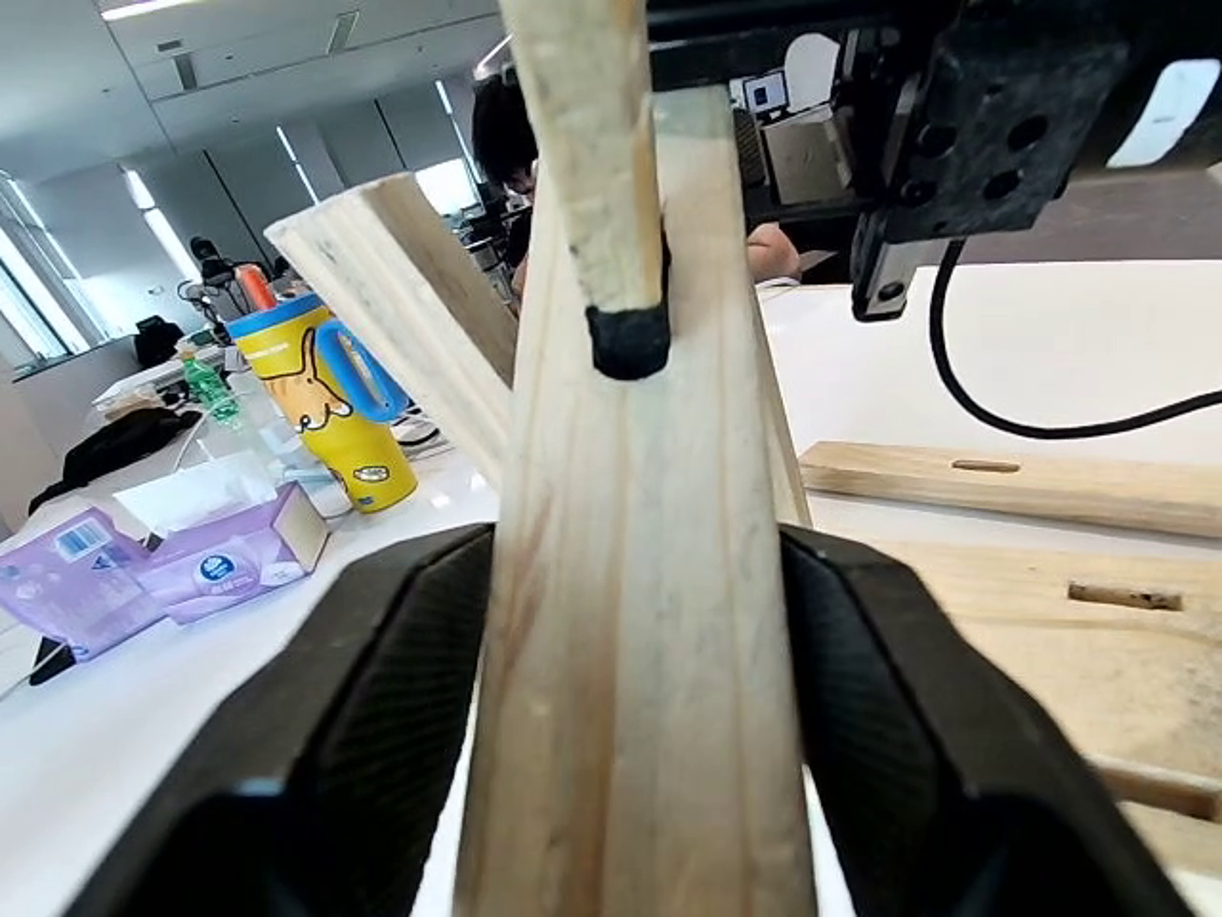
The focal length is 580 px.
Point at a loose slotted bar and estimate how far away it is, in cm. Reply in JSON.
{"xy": [1012, 488], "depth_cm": 30.2}
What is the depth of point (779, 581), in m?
0.08
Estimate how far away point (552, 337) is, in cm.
9.8
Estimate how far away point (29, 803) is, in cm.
35.8
